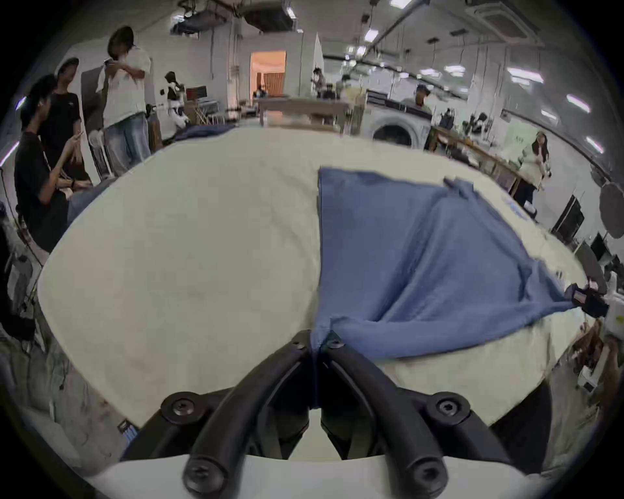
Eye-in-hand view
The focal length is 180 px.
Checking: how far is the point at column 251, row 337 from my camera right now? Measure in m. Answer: about 0.171 m
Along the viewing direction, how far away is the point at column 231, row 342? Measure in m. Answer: about 0.164 m
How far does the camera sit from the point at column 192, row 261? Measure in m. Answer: about 0.223 m
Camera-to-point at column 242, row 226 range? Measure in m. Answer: about 0.275 m
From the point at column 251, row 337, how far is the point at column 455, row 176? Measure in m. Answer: about 0.960 m
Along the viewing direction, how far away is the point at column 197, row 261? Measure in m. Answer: about 0.224 m
